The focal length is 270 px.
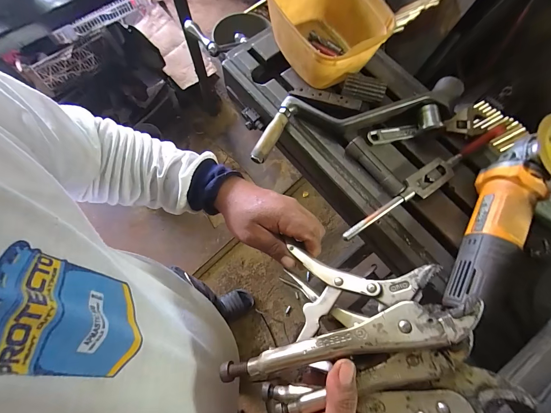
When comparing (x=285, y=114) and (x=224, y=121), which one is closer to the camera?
(x=285, y=114)

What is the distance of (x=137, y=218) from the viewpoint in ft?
4.248

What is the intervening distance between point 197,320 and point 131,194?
17.1 cm

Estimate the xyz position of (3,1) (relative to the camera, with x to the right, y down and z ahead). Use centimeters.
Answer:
(-65.8, -49.7, 65.6)

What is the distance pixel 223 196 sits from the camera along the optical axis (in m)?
0.311

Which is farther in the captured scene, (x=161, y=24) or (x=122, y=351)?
(x=161, y=24)

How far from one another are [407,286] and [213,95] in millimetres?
1605

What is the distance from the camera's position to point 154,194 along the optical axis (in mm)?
331

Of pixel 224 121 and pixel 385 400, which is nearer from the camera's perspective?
pixel 385 400

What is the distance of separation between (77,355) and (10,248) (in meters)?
0.075

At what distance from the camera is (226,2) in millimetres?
1833

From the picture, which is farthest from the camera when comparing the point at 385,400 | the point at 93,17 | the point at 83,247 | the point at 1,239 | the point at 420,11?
the point at 420,11

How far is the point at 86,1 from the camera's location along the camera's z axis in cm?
75.3

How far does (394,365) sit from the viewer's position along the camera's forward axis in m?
0.224

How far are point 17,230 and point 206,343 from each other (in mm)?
201

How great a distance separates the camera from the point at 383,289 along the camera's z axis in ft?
0.789

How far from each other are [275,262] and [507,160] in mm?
1035

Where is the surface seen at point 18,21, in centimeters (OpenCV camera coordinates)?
(-64.7, -46.6, 68.2)

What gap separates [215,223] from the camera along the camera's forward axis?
1.314 metres

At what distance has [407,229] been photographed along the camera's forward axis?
0.400 m

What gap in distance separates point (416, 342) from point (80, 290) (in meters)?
0.245

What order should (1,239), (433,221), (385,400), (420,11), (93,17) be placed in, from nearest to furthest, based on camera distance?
(1,239) → (385,400) → (433,221) → (93,17) → (420,11)

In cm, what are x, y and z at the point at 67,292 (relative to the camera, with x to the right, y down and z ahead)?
(-12.8, 5.3, 16.7)
